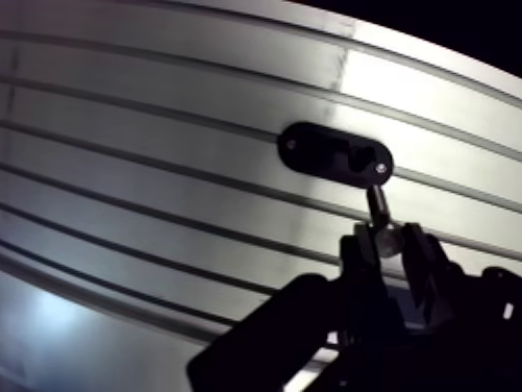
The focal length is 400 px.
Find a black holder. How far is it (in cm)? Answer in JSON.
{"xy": [336, 154], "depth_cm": 34.5}
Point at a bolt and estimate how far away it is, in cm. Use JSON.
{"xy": [377, 214], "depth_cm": 19.2}
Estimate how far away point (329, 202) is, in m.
0.370
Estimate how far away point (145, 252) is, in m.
0.386
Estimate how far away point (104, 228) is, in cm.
37.4
